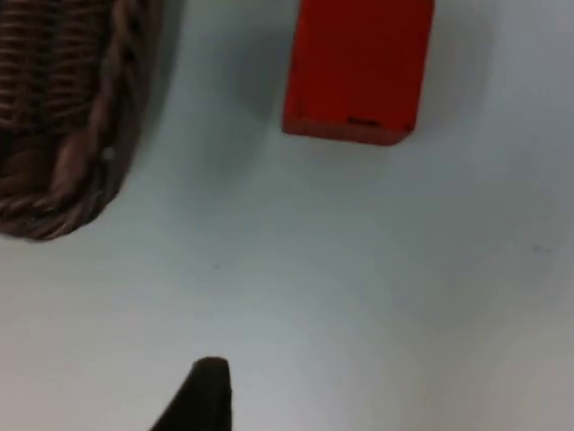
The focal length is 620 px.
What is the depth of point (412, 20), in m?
0.226
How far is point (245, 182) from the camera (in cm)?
27.7
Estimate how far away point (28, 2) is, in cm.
26.8
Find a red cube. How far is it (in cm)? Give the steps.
Position in the image: (358, 61)
Endpoints: (291, 54), (423, 73)
Apparent size = sqrt((423 - 291)**2 + (73 - 54)**2) = 133 px
Actual size ~ 4.8 cm
Distance from the camera = focal length * actual size / apparent size = 620 * 4.8 / 133 = 22.4 cm
